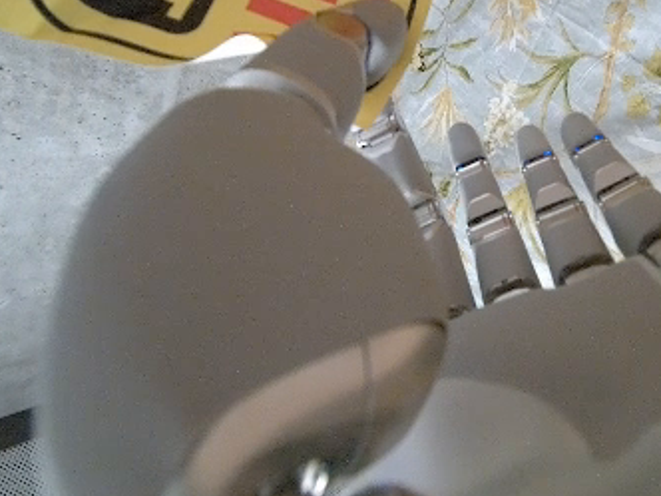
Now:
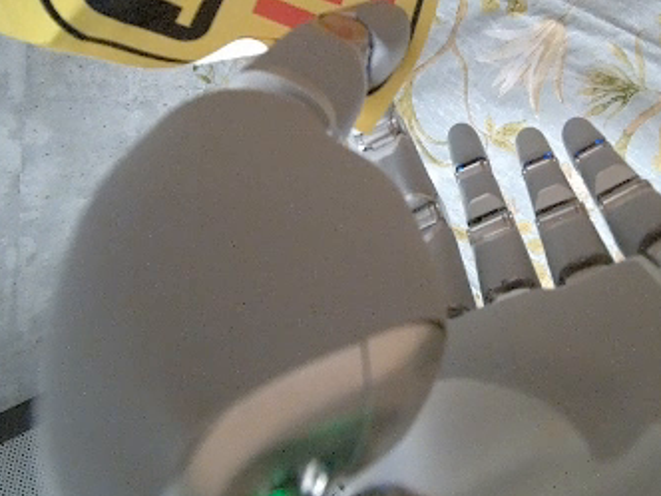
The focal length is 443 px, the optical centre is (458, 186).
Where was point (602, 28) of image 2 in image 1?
out of view
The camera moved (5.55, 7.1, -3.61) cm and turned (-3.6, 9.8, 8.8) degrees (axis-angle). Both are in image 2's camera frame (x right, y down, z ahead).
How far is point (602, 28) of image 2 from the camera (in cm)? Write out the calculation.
Same point in image 1: out of view, so can't triangulate
Estimated depth ≈ 46.0 cm
